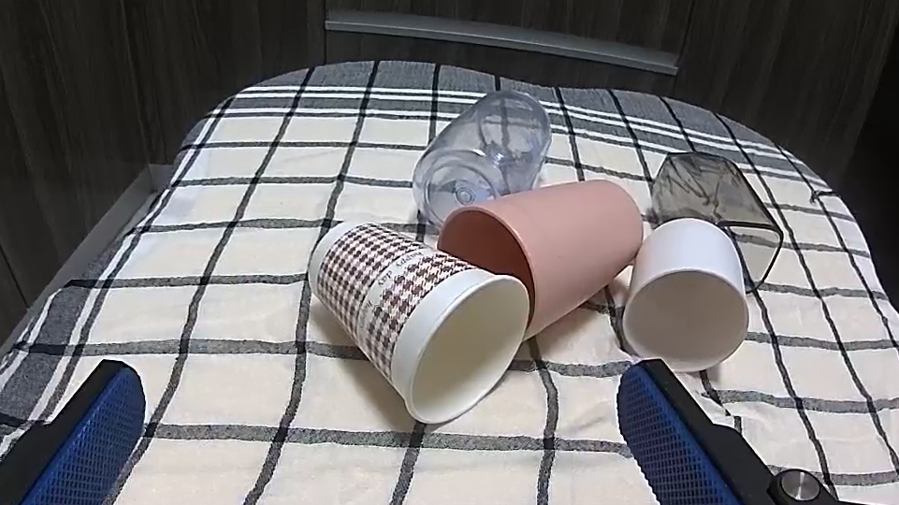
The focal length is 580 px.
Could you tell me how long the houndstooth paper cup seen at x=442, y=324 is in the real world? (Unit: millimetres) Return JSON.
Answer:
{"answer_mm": 104}
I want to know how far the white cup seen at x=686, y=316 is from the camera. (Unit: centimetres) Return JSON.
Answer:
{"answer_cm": 26.1}
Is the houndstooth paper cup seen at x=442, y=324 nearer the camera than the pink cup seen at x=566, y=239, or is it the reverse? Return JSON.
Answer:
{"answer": "houndstooth paper cup"}
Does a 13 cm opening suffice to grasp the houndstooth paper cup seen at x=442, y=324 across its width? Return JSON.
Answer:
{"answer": true}
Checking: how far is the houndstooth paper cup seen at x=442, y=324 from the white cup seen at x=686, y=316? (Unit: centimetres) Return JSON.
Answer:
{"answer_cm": 13.9}
